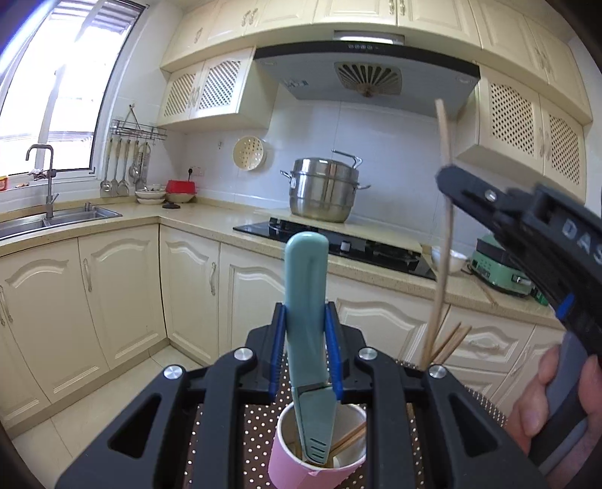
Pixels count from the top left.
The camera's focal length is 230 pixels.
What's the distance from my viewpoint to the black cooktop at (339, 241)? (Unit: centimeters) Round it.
91 centimeters

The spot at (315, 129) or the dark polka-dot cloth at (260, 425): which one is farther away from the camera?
the spot at (315, 129)

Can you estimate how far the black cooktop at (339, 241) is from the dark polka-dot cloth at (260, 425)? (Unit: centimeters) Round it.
75 centimeters

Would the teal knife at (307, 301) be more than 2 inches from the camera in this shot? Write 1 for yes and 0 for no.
1

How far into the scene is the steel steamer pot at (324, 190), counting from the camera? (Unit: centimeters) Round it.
90 centimeters

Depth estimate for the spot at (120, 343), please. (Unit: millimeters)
856 millimeters

